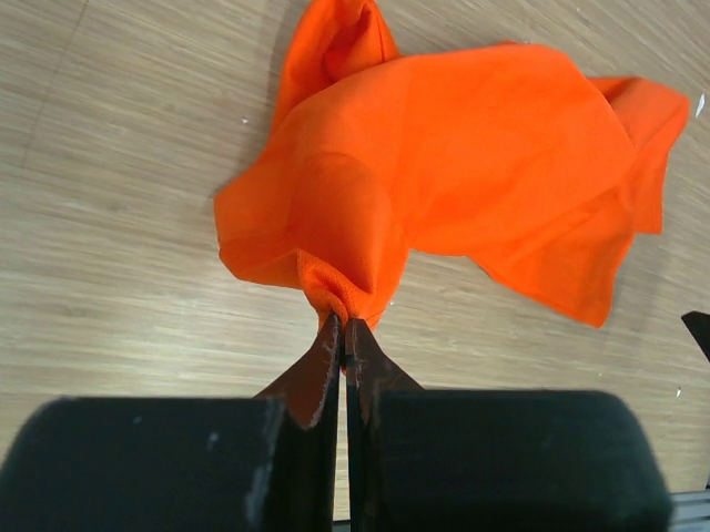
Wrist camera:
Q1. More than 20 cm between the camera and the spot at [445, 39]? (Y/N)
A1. Y

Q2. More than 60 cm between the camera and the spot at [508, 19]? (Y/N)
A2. N

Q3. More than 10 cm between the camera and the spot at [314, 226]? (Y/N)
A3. Y

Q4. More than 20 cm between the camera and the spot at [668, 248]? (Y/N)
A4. Y

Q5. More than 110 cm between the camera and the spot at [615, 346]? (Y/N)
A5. N

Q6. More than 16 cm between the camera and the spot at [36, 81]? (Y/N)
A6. Y

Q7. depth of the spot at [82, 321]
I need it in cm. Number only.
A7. 26.7

